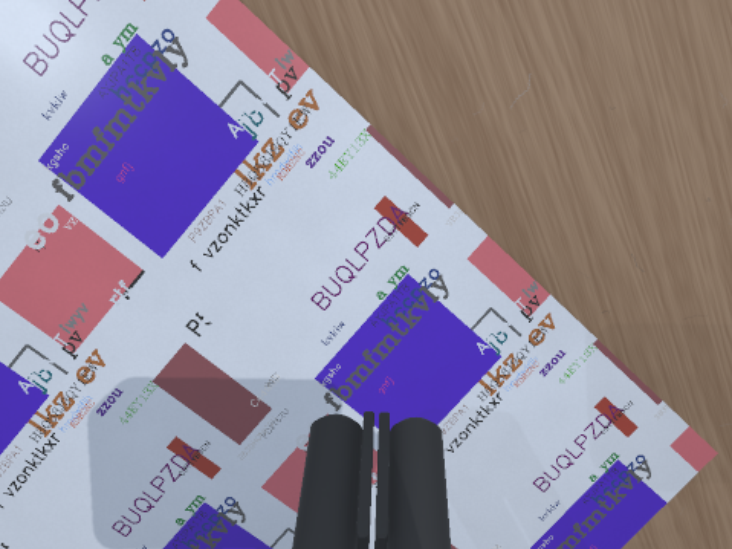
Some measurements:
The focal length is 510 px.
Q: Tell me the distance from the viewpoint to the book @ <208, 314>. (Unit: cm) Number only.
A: 14.0
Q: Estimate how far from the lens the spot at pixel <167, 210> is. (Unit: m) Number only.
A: 0.135
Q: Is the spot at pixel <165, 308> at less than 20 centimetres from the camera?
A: Yes
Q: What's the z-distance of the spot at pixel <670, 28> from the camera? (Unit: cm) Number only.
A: 15.4
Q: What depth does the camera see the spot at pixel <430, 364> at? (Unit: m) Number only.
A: 0.146
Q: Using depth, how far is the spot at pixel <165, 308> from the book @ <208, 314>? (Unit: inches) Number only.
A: 0.4
